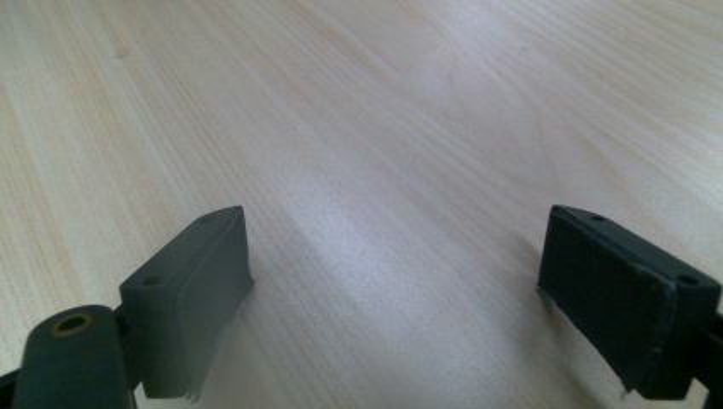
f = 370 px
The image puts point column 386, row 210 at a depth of 0.12 m.
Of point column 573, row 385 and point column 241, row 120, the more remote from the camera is point column 241, row 120.
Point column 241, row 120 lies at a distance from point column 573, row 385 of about 0.13 m.
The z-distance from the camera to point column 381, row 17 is 0.16 m.
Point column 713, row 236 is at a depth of 0.11 m.
